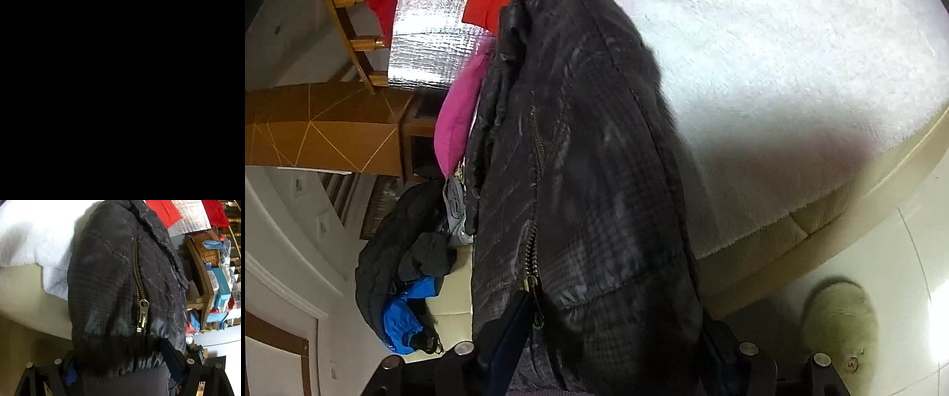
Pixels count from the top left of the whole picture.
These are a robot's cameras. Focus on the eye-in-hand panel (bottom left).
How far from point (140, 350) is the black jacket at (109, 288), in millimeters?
About 62 mm

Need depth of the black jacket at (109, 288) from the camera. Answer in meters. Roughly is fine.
About 0.09 m

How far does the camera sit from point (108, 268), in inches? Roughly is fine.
About 4 in

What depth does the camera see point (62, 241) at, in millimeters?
About 89 mm

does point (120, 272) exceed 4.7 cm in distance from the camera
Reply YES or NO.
YES

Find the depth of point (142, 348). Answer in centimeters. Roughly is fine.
About 9 cm

